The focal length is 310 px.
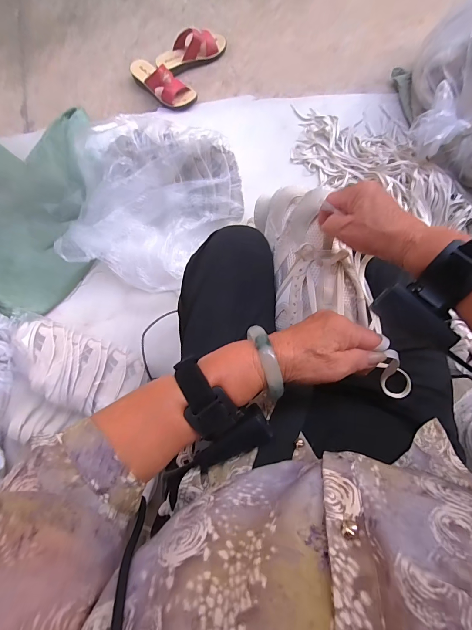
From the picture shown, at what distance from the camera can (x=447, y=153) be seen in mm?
842

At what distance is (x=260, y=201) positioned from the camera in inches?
19.29

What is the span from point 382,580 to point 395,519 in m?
0.046

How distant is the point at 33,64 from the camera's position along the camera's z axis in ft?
3.337

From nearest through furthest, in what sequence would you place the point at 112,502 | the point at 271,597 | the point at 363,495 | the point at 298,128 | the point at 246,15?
the point at 271,597
the point at 363,495
the point at 112,502
the point at 298,128
the point at 246,15

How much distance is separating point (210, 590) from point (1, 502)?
0.147 meters

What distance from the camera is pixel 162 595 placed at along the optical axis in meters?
0.153

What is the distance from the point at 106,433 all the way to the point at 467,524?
0.773ft

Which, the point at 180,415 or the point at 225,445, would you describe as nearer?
the point at 180,415

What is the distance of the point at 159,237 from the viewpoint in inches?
29.58

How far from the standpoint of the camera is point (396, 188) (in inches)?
32.15

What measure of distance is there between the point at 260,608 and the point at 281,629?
0.036ft

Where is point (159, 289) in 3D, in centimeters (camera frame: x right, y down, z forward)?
(-18.5, -6.3, 75.5)

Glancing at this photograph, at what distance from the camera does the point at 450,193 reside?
82.7 centimetres

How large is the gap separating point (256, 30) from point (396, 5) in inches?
17.48

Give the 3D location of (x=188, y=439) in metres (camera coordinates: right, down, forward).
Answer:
(-0.038, 0.098, 0.245)

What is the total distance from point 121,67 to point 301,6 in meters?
0.627

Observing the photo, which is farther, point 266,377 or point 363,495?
point 266,377

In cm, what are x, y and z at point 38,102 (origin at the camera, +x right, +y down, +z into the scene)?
(-62.7, -67.6, 99.0)

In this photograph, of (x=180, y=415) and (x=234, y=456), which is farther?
(x=234, y=456)

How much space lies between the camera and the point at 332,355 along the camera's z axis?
0.834ft

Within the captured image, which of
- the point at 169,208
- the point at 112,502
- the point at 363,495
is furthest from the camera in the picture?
the point at 169,208

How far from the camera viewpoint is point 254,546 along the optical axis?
0.161m
